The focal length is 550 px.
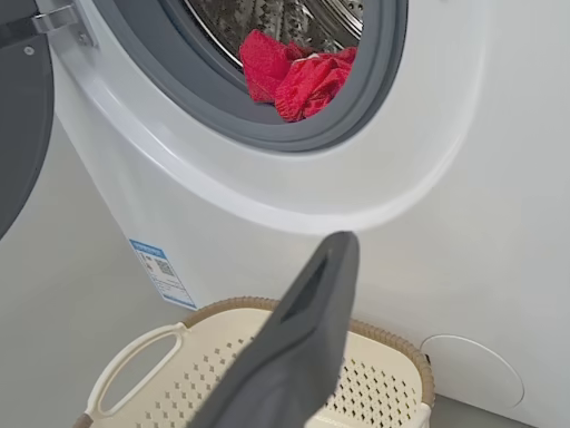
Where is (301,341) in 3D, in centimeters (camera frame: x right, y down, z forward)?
(0.2, 1.8, 8.1)

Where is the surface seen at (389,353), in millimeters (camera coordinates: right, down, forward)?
(92, 128, 495)

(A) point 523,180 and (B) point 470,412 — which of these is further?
(B) point 470,412

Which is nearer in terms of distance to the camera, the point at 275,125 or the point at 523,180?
the point at 523,180

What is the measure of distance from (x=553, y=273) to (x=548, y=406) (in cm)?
16.7

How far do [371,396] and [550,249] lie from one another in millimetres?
275

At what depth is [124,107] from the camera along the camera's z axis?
0.607 m

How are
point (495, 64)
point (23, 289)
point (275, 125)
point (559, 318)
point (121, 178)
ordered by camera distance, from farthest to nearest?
point (23, 289) → point (121, 178) → point (275, 125) → point (559, 318) → point (495, 64)

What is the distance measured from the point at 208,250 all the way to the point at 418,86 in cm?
35.2

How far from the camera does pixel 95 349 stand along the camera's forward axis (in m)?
0.832

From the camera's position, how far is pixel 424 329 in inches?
19.36

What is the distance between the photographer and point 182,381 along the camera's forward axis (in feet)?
1.950

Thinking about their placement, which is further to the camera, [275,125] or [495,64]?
[275,125]

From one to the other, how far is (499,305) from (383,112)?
0.179 m

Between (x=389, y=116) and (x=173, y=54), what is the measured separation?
247 millimetres

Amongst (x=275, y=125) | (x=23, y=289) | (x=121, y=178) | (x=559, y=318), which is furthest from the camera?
(x=23, y=289)

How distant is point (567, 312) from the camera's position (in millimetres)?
371

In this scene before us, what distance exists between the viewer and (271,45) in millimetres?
528

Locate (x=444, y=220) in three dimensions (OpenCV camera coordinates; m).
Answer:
(0.116, 0.005, 0.394)

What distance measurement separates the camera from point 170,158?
0.601 m

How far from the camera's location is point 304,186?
507 millimetres

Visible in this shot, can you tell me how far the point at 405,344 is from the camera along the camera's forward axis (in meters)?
0.470

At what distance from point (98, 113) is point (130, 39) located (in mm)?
102
